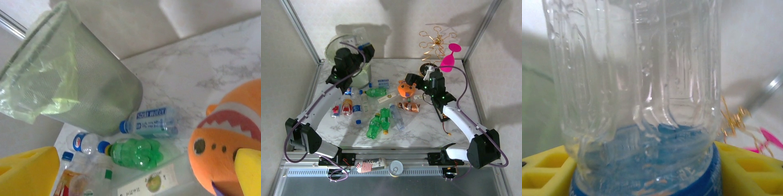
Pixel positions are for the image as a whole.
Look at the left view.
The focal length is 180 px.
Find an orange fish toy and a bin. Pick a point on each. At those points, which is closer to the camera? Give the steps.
Orange fish toy: pixel (237, 132), depth: about 22.6 cm
Bin: pixel (78, 91), depth: about 35.9 cm
Compare the depths: 22.6 < 35.9
Closer: orange fish toy
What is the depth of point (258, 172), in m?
0.076
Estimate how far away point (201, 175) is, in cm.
23.7
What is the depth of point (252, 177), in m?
0.080
